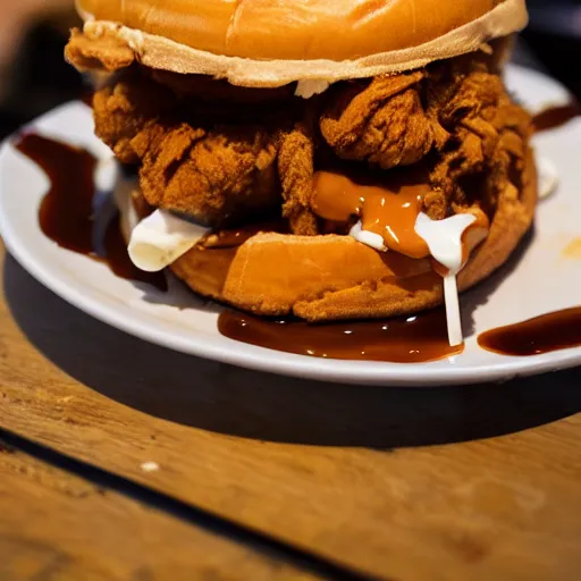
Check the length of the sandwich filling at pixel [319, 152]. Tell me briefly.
11.8 centimetres.
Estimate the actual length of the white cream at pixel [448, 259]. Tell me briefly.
Around 3.4 centimetres long.
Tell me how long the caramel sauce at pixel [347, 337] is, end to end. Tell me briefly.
Estimated 6.8 centimetres.
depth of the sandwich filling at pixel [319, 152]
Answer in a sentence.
It's about 29.4 centimetres away.
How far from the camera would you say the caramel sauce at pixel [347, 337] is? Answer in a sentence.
I'd estimate 29.3 centimetres.
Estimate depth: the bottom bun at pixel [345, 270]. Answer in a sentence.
I'd estimate 29.2 centimetres.
